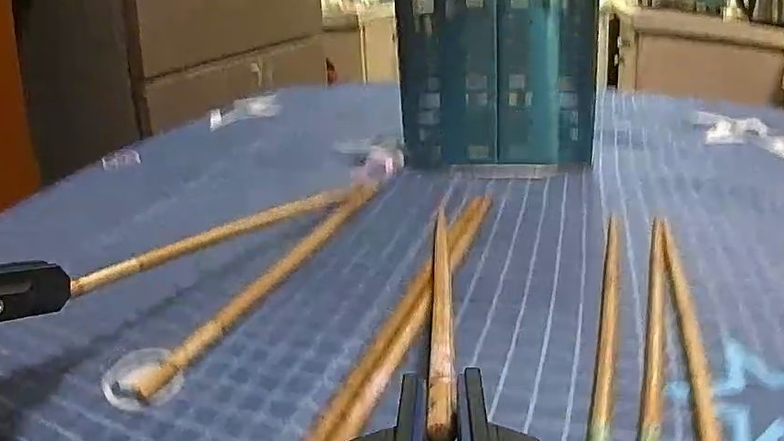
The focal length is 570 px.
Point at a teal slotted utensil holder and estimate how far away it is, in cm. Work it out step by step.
Pixel: (497, 77)
Endpoints: (398, 78), (597, 75)
Size in the image = √((597 − 398)² + (78 − 75)²) = 199 px
Actual size ≈ 14.5 cm
Distance = focal length × actual size / size in the image = 570 × 14.5 / 199 = 41.5 cm
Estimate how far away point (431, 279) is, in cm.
26.6
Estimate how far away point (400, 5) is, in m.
0.385
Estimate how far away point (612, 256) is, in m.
0.280
